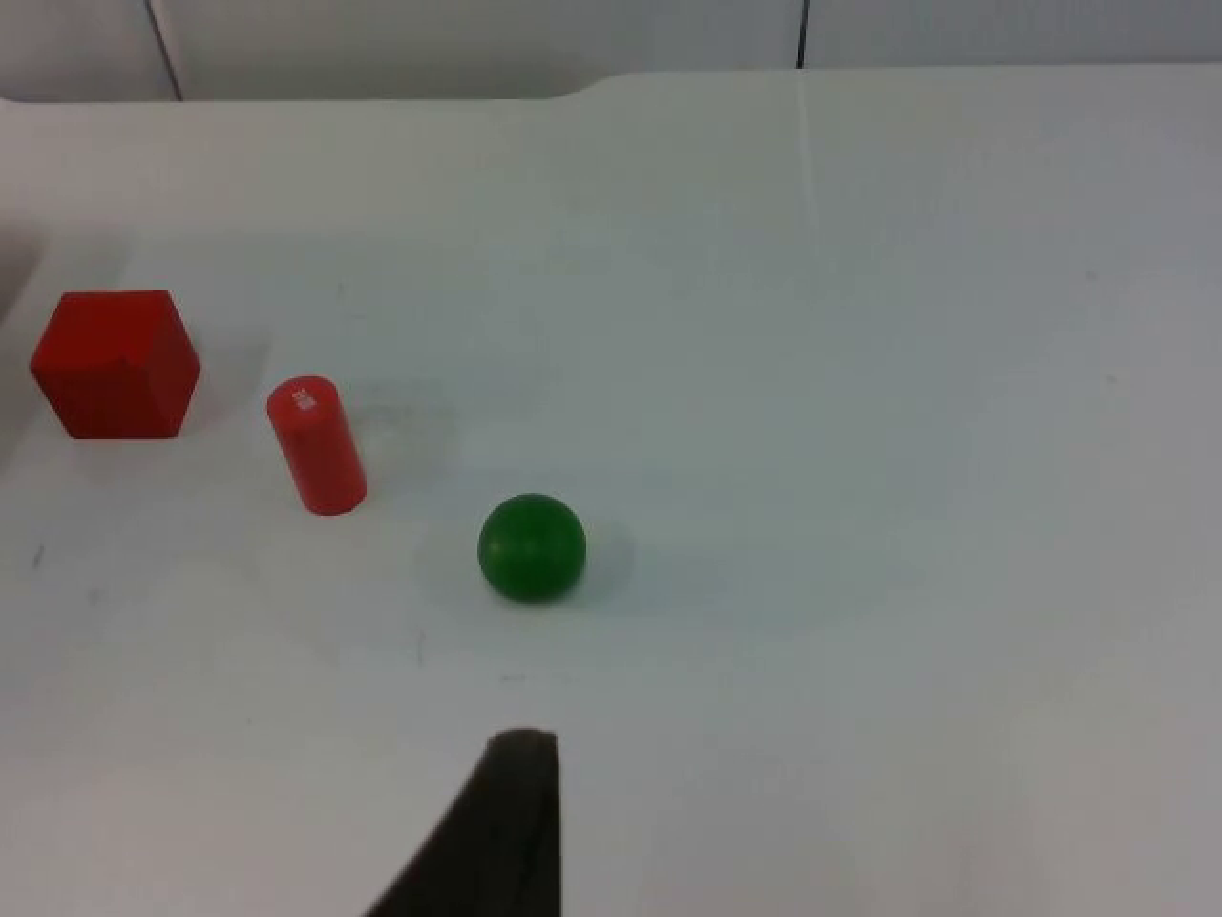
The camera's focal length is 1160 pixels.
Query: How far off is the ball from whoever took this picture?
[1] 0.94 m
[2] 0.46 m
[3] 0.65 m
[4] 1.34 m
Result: 2
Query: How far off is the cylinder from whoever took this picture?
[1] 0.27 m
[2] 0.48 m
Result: 2
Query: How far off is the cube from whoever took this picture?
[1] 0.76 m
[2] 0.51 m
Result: 2
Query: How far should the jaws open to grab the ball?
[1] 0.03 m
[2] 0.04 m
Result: 2
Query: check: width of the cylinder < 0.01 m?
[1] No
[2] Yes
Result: 1
